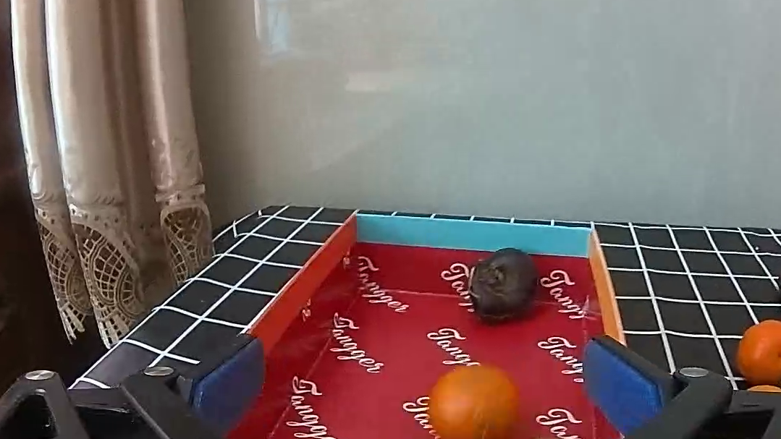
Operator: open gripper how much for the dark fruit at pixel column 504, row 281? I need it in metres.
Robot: 0.047
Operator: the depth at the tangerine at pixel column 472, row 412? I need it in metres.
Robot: 0.225
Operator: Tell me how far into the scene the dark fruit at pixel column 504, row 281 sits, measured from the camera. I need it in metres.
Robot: 0.347
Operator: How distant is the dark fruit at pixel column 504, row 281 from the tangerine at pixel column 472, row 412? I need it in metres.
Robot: 0.132
